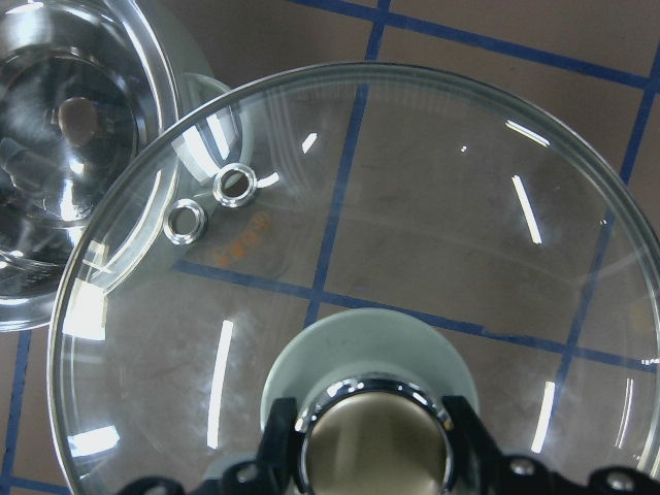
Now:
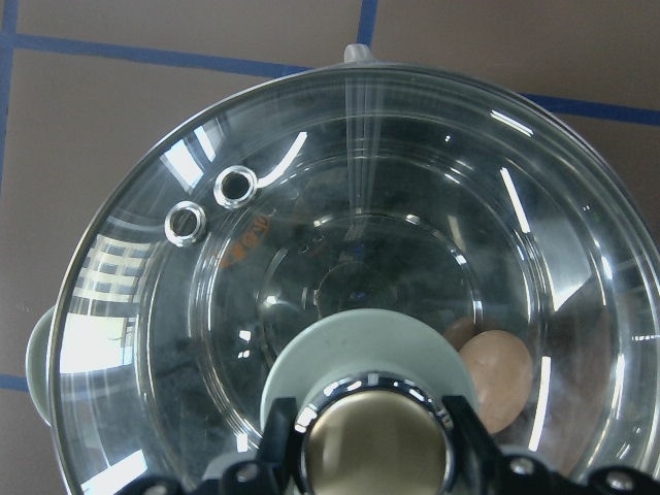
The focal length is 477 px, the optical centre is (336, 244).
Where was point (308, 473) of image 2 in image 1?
moved
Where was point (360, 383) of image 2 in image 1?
moved
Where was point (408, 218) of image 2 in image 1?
[70, 49]
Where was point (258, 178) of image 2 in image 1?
moved
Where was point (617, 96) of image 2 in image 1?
out of view
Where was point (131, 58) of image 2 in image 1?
out of view
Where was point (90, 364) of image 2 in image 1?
out of view
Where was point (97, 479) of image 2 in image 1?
out of view
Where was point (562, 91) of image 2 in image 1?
out of view
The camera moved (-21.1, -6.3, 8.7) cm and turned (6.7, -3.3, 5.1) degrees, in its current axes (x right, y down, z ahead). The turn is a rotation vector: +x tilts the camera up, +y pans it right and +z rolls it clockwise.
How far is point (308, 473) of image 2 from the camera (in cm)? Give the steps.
Match in image 1: it moved, so can't triangulate
Estimated depth ~ 12.8 cm
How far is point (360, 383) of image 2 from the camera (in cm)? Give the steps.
Match in image 1: it moved, so can't triangulate
Estimated depth ~ 13.4 cm
